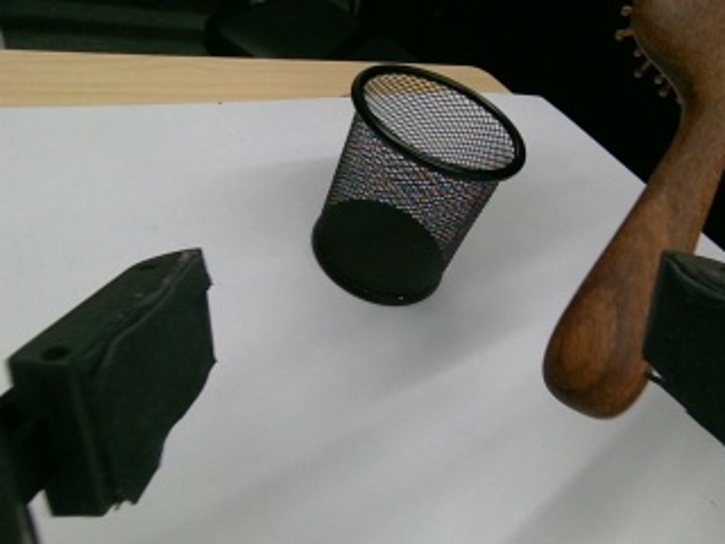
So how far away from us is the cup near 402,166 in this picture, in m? 0.215 m
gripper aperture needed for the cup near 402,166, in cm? 7.4 cm
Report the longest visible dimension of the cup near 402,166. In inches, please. 4.9 in
